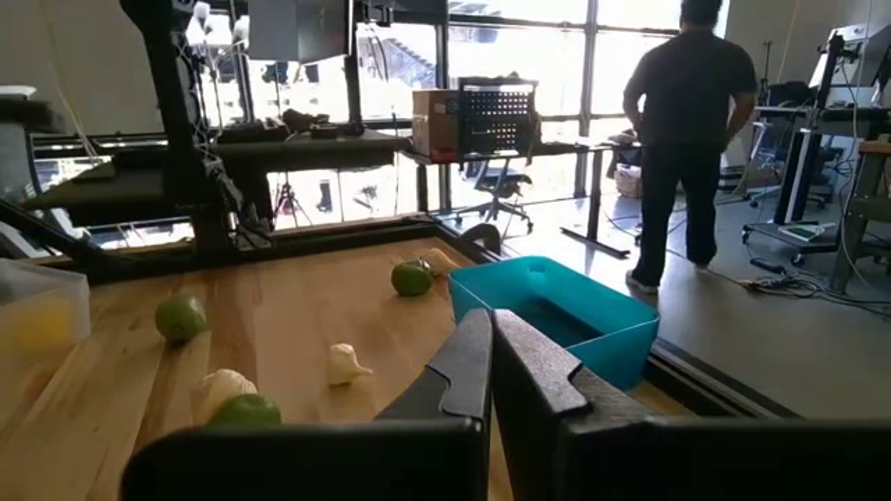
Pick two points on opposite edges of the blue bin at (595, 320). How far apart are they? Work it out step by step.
True span ~ 20.3 cm
Opposite edges: (457, 270), (649, 351)
Apparent span = sqrt((649 - 457)**2 + (351 - 270)**2) = 208 px
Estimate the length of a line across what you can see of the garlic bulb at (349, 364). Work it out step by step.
True span ~ 3.2 cm
Opposite edges: (347, 344), (351, 380)
Apparent span = sqrt((351 - 347)**2 + (380 - 344)**2) = 36 px
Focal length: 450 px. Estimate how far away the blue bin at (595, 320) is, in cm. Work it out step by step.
Distance from the camera = focal length * true span / apparent span = 450 * 20.3 / 208 = 43.9 cm
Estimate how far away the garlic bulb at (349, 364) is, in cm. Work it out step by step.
Distance from the camera = focal length * true span / apparent span = 450 * 3.2 / 36 = 40.0 cm
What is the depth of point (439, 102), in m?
2.42
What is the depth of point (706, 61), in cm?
216.4
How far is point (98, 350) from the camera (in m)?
0.46
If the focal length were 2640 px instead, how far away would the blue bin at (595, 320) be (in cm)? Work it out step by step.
Distance from the camera = focal length * true span / apparent span = 2640 * 20.3 / 208 = 257.7 cm
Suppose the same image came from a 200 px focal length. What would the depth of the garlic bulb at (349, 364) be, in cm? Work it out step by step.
Distance from the camera = focal length * true span / apparent span = 200 * 3.2 / 36 = 17.8 cm
